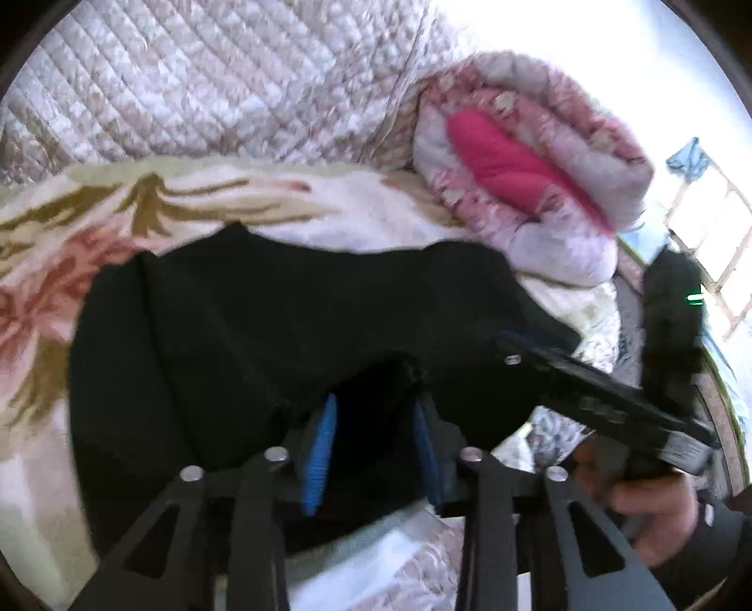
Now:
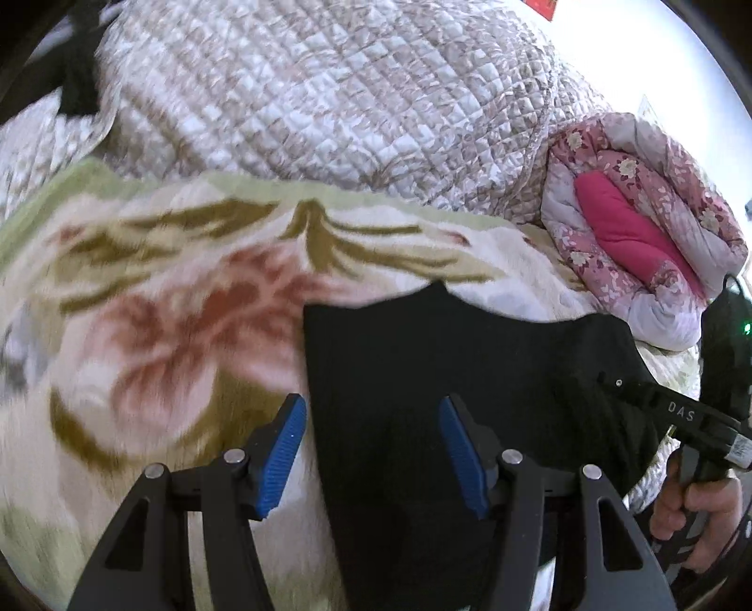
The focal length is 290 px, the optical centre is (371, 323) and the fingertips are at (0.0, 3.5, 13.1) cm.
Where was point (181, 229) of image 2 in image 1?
[38, 223]
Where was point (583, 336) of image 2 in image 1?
[435, 267]
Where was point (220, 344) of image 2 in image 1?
[41, 313]
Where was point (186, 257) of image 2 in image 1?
[39, 247]
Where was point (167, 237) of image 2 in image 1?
[26, 232]
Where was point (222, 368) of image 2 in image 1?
[40, 333]
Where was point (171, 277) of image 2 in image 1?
[26, 266]
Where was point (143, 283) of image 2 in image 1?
[7, 276]
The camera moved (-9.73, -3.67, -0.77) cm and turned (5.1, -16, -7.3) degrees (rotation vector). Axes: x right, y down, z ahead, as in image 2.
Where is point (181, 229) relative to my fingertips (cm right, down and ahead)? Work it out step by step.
Match in image 1: (38, 223)
Lens distortion: too large to triangulate
Depth by eye ~ 23.1 cm
Right of the camera ~ -18.9 cm
Down from the camera ~ -9.4 cm
Offset = (right, down, depth) - fingertips = (-18.9, -9.4, 23.1) - (0.0, 3.5, 13.1) = (-18.9, -12.9, 10.0) cm
If I closed now, would that point be between the fingertips? no
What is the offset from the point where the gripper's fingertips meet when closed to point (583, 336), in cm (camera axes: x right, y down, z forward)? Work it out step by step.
Match in image 1: (435, 267)
Lens distortion: too large to triangulate
Depth by eye ~ 25.1 cm
Right of the camera ~ 22.8 cm
Down from the camera ~ 1.4 cm
Offset = (right, down, depth) - fingertips = (22.8, 1.4, 25.1) - (0.0, 3.5, 13.1) = (22.8, -2.1, 12.0) cm
If I closed now, would that point be between the fingertips? no
